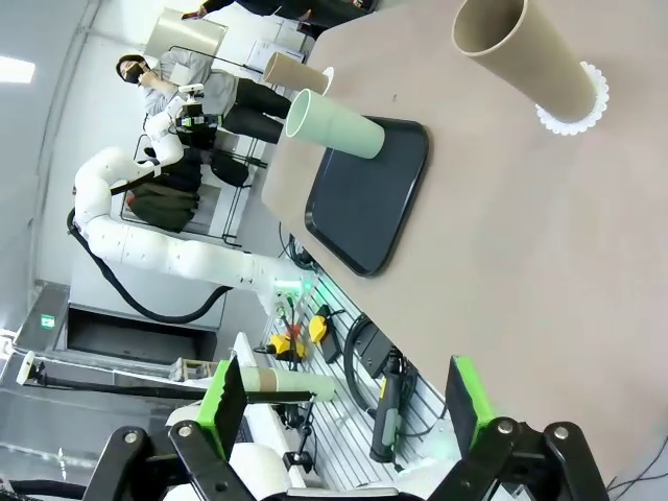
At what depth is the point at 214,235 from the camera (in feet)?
14.822

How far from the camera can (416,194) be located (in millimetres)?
551

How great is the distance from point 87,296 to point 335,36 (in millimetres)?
4386

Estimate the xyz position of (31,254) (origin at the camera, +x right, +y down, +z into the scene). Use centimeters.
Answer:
(-356.0, -11.6, 343.0)

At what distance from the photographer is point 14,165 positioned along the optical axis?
2.427 metres

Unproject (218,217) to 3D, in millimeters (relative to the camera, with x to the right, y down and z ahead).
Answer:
(-1423, -564, 4449)

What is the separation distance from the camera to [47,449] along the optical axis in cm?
246.0

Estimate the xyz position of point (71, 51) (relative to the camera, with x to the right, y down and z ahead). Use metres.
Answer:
(-2.712, -2.181, 2.762)

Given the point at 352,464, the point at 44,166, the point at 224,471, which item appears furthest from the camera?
the point at 44,166

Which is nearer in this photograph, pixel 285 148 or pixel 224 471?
pixel 224 471

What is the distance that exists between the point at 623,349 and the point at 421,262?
0.989 feet

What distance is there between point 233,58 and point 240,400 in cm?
435.7

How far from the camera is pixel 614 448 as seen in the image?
0.242 meters

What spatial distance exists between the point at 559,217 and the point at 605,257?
0.227 ft

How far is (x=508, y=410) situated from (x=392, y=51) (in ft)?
2.186

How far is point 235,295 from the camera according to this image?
13.914 ft

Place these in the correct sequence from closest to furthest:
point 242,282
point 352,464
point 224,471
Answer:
point 224,471 < point 352,464 < point 242,282

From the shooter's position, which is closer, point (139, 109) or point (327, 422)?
point (327, 422)

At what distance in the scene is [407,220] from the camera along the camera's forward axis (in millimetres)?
558

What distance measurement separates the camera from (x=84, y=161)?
11.385ft

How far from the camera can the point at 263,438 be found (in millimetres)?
1063

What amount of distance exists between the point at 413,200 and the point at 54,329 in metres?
4.653

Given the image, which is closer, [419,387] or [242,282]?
[419,387]
